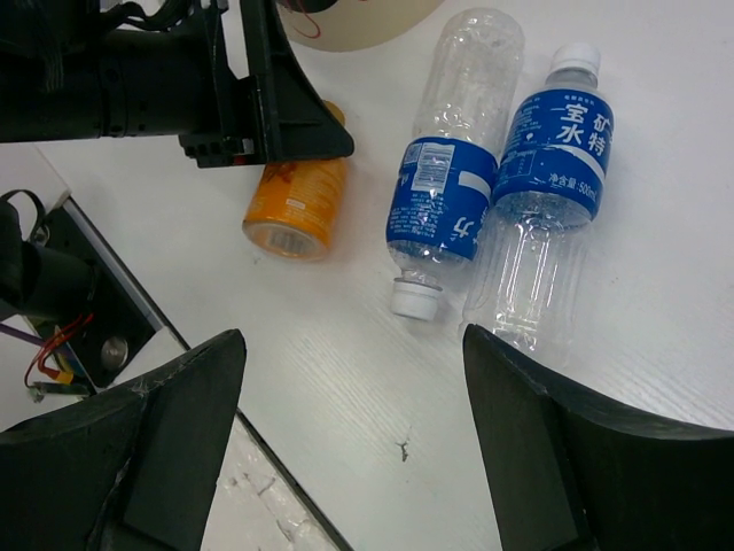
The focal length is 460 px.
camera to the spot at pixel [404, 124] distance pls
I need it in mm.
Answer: 364 millimetres.
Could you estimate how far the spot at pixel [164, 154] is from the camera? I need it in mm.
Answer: 444 millimetres.
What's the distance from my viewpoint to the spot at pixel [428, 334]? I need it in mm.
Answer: 318 millimetres.
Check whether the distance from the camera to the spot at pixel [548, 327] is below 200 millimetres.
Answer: No.
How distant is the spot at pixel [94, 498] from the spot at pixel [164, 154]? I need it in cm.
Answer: 43.6 centimetres.
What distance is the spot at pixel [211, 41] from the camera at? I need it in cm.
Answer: 24.8 centimetres.
